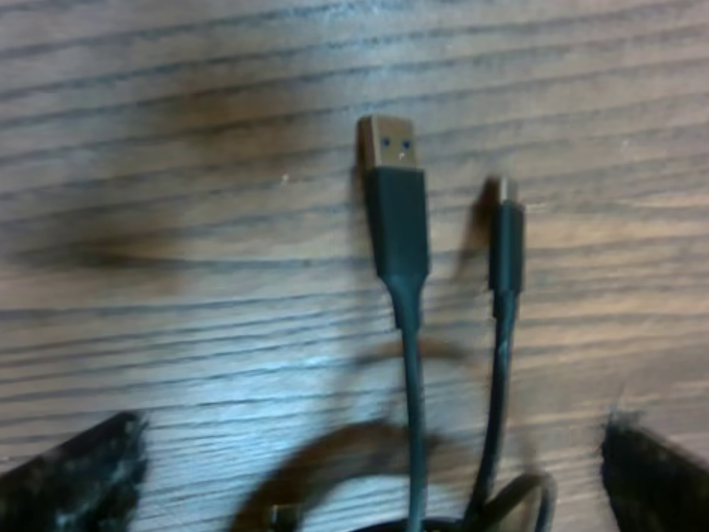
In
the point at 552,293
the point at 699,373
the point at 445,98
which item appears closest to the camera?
the point at 445,98

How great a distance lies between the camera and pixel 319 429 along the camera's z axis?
146 mm

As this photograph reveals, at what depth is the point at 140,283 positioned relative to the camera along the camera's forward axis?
0.12 meters

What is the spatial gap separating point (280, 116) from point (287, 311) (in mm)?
50

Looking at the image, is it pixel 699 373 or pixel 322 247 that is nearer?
pixel 322 247

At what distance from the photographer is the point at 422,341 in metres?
0.14

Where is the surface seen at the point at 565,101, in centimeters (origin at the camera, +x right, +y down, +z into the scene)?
(5.6, -4.3, 12.6)

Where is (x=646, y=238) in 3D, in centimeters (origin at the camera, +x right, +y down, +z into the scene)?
(8.9, -0.8, 14.3)

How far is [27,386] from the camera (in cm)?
12.7

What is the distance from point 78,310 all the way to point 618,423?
17.1 centimetres

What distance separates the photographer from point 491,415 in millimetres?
152

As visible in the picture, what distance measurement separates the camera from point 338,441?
0.485 feet

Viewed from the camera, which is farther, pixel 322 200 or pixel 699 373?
pixel 699 373

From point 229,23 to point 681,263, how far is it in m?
0.15

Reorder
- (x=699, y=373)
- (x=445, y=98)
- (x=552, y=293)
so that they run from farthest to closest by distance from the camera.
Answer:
(x=699, y=373) → (x=552, y=293) → (x=445, y=98)

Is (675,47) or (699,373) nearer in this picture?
(675,47)

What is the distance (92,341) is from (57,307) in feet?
0.04

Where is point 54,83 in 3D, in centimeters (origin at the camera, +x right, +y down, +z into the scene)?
(-6.4, -3.9, 10.7)

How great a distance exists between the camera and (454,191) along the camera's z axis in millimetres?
129

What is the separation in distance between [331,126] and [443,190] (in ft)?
0.11

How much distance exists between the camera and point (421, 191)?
117mm

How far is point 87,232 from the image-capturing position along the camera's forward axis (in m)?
0.12

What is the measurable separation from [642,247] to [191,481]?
0.498 ft
